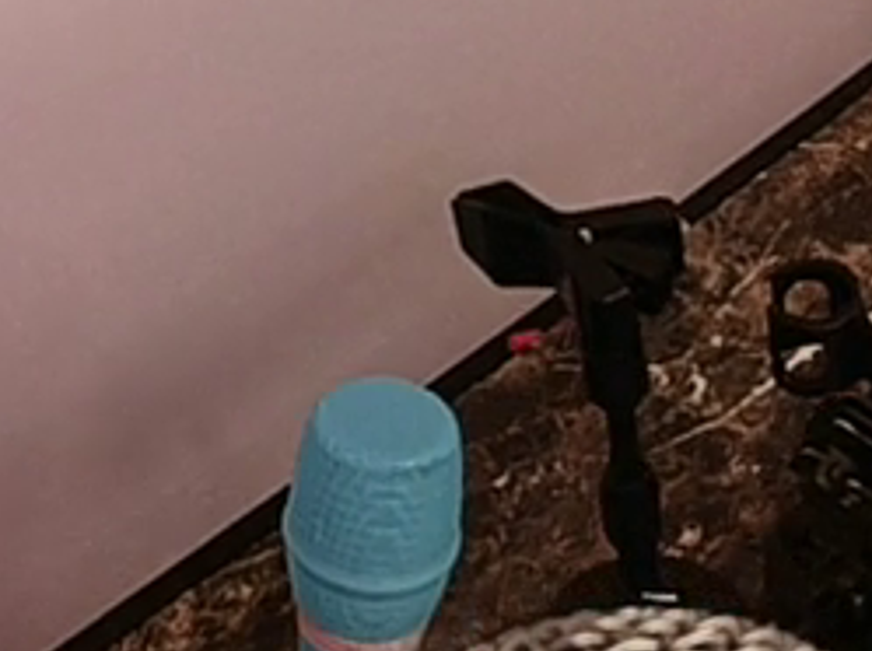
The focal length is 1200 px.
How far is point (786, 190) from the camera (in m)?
0.832
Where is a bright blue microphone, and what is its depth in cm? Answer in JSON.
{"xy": [369, 526], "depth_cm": 26.8}
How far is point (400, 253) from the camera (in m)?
0.673
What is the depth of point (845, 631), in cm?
37.6
